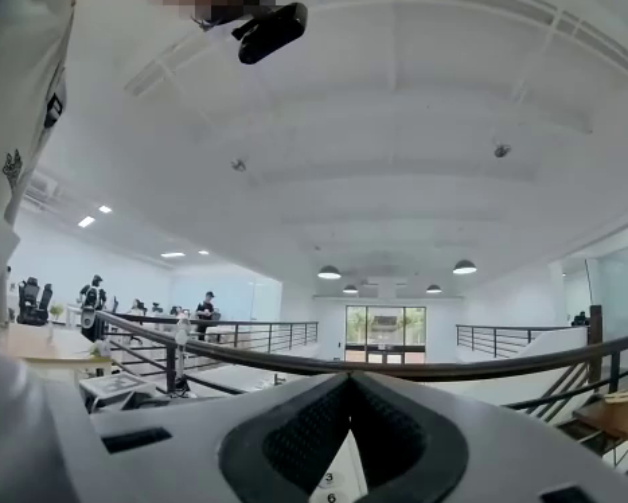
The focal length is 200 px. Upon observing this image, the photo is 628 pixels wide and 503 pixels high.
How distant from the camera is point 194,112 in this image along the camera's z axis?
8.136 feet

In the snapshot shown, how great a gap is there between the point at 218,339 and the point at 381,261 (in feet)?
17.064

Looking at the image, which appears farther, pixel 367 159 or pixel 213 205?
pixel 213 205

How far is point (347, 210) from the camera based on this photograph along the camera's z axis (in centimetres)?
450.1

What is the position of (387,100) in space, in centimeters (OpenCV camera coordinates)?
(83.9, -191.5, 213.2)

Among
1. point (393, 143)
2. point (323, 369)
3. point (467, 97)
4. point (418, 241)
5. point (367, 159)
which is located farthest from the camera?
point (418, 241)

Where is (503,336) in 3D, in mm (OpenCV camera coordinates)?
(4446, 1973, 3260)

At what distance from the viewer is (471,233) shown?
4.295 metres

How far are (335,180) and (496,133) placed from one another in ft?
9.106

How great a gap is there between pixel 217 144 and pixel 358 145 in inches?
87.65

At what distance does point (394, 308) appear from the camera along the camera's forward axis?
277.56 inches

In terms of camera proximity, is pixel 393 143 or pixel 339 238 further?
pixel 339 238

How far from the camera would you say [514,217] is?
10.516 feet

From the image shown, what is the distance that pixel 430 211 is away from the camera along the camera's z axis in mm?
3997

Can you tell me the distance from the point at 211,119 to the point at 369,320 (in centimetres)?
736.6

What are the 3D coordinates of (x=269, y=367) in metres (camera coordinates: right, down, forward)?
(-0.235, 0.566, 0.910)

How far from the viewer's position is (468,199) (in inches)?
133.11

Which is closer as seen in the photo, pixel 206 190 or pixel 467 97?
pixel 467 97

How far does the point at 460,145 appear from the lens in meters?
2.416

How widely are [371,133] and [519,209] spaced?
3630 mm

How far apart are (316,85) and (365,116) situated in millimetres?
746

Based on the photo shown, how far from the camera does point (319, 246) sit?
6019 mm

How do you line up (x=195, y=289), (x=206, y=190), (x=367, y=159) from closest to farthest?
(x=367, y=159)
(x=206, y=190)
(x=195, y=289)
